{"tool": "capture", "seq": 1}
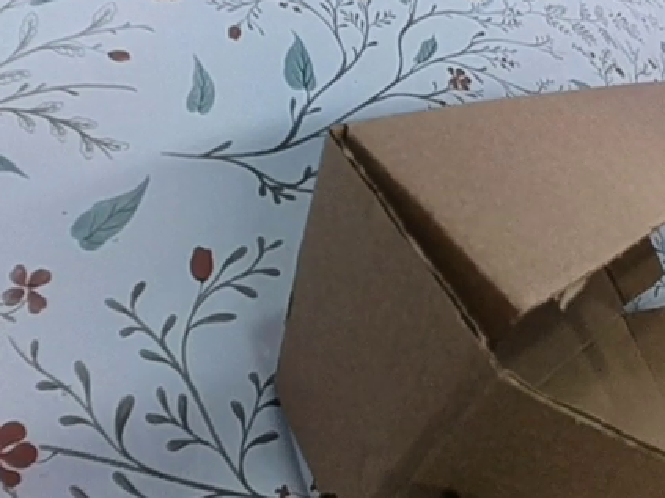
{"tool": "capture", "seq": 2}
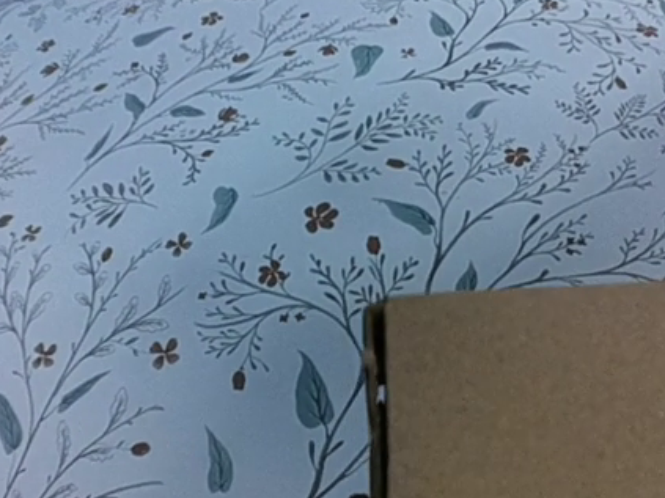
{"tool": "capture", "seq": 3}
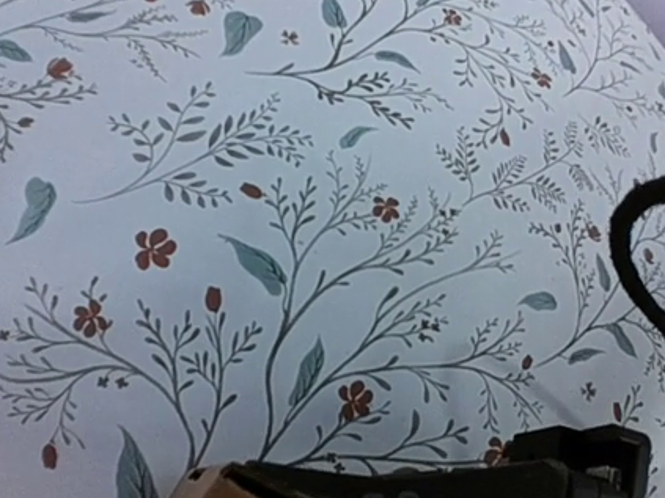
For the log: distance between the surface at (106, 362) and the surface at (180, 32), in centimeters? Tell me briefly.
About 15.5 cm, straight-line.

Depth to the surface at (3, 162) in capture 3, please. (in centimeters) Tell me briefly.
Roughly 18.3 cm.

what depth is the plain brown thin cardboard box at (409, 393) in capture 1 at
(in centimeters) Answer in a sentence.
That's 9.1 cm.

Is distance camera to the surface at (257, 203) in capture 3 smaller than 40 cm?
yep

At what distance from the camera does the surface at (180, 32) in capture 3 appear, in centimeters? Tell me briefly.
Close to 23.6 cm.

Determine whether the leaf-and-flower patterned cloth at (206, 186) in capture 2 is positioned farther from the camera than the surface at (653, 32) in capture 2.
nope

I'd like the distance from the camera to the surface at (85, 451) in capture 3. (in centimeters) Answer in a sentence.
It's about 16.0 cm away.

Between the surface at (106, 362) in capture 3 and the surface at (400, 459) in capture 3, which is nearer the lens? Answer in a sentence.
The surface at (106, 362) in capture 3 is the nearer one.

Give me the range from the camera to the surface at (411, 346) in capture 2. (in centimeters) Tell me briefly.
6.6 cm.

